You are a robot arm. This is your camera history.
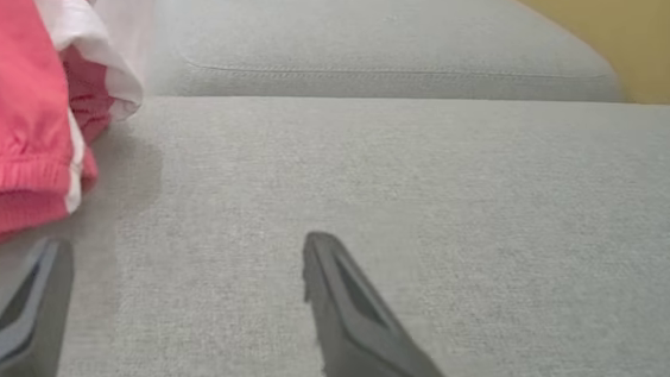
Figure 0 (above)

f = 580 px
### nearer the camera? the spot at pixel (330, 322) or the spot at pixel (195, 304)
spot at pixel (330, 322)

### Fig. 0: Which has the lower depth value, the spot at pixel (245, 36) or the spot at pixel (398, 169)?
spot at pixel (398, 169)

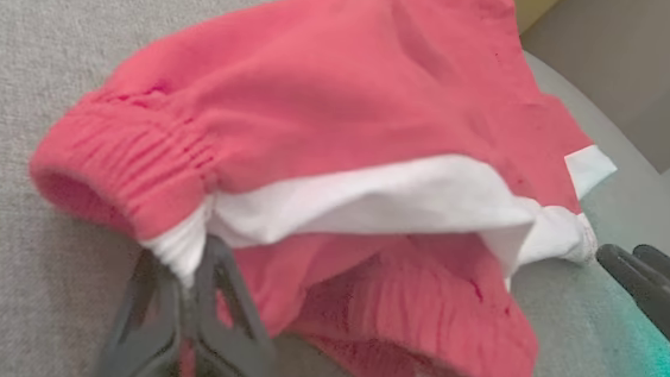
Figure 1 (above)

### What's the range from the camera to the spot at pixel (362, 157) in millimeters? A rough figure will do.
122

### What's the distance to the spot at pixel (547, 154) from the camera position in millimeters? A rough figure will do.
329

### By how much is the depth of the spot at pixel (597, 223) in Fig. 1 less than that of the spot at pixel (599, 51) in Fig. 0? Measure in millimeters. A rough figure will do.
483

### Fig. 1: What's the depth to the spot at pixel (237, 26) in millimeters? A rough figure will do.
145

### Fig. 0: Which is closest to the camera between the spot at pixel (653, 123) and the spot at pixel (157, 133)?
spot at pixel (157, 133)

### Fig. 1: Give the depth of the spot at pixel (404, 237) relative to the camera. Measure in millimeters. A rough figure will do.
152

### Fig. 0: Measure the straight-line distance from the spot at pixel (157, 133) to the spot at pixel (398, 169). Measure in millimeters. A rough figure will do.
162

